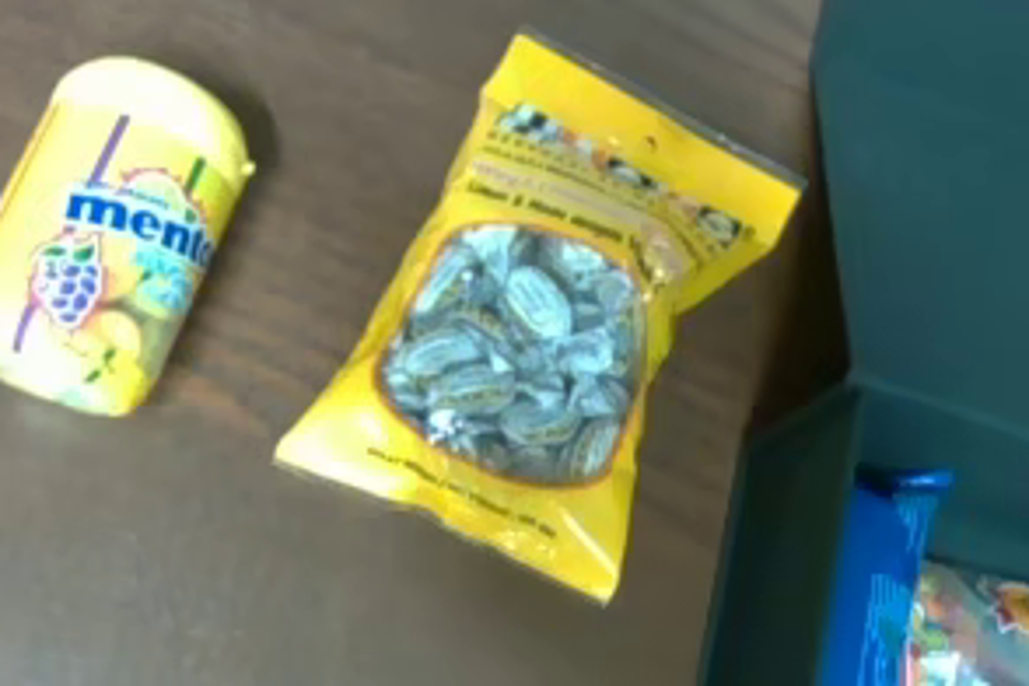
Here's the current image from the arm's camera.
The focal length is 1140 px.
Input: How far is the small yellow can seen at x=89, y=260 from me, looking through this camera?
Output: The small yellow can seen at x=89, y=260 sits about 30.0 cm away.
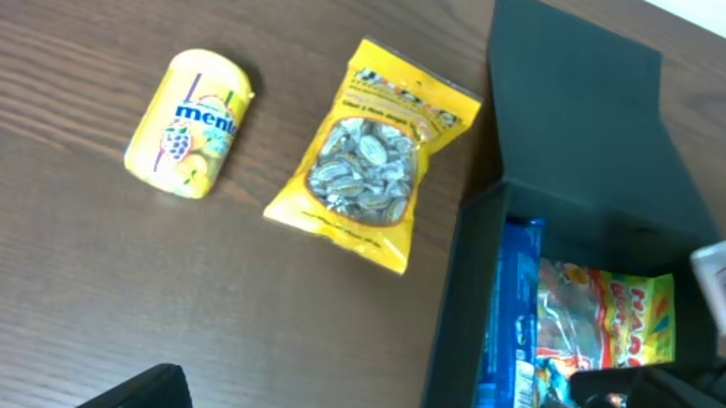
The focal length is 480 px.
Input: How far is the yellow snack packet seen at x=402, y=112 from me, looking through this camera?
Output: The yellow snack packet seen at x=402, y=112 sits about 36.9 cm away.
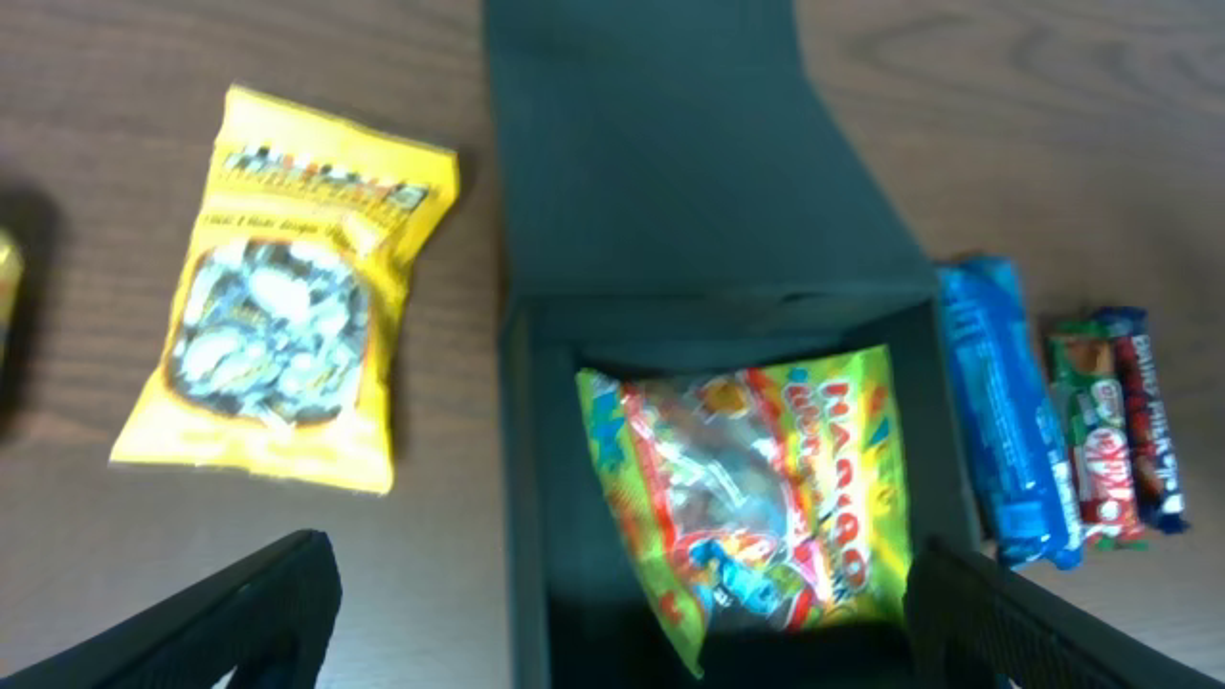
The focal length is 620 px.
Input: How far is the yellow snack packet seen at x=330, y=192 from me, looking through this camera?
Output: The yellow snack packet seen at x=330, y=192 sits about 26.7 cm away.
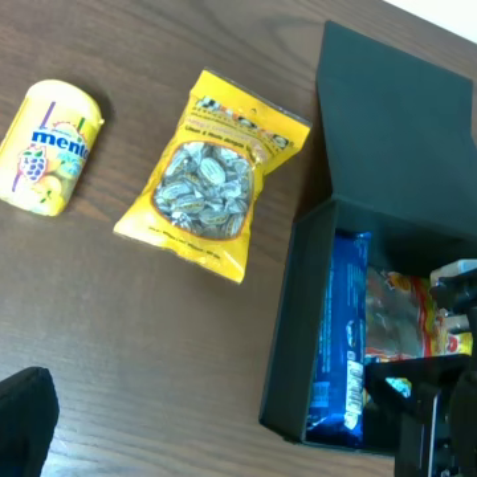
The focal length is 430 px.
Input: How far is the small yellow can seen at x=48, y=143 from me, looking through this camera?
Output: The small yellow can seen at x=48, y=143 sits about 30.2 cm away.
